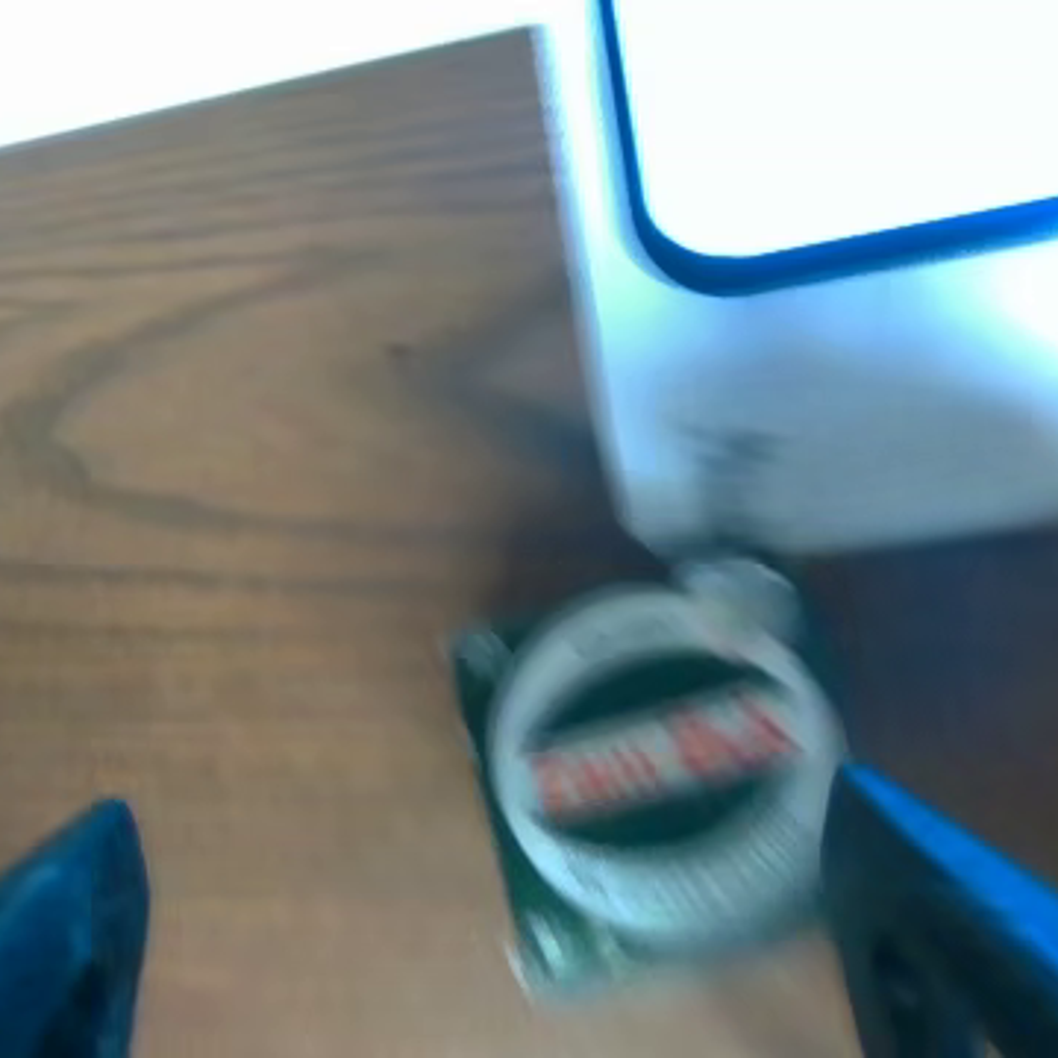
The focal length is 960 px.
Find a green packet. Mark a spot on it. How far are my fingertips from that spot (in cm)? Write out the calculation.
Where the fingertips would meet: at (456, 874), depth: about 9.5 cm
Green packet: at (653, 730), depth: about 16.4 cm
Forward = object depth - fingertip depth = 16.4 - 9.5 = 6.9 cm
Right of the fingertips: about 3.4 cm
Down from the fingertips: about 0.0 cm
Straight-line distance = sqrt(forward^2 + right^2 + down^2) = sqrt(6.9^2 + 3.4^2 + 0.0^2) = 7.7 cm
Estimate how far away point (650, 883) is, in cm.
15.5
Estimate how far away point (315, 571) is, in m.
0.219
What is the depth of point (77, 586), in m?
0.234
